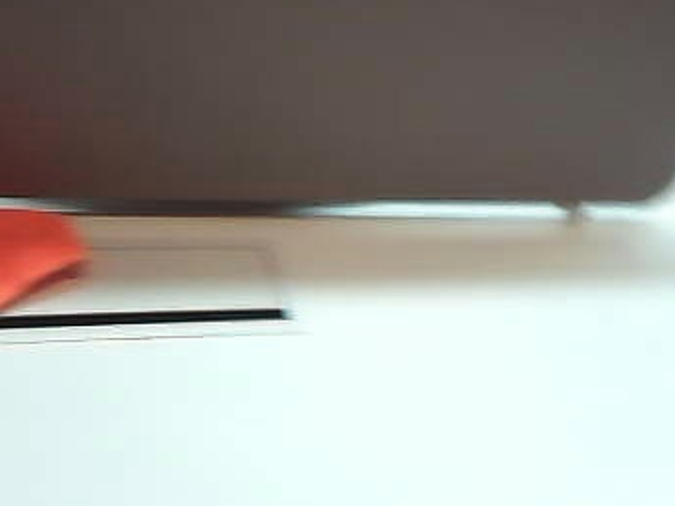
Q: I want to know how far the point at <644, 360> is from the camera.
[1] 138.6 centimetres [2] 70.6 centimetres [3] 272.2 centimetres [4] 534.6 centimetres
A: 2
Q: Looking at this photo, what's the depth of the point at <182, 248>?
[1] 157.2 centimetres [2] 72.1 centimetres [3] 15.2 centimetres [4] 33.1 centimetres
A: 2
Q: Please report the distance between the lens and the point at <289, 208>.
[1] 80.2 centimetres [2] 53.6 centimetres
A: 1
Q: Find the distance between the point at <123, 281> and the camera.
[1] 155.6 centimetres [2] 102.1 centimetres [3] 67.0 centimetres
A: 3
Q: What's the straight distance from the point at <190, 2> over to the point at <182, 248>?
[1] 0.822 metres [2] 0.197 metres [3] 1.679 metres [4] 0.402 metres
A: 2
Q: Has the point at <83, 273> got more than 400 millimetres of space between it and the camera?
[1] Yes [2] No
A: 1
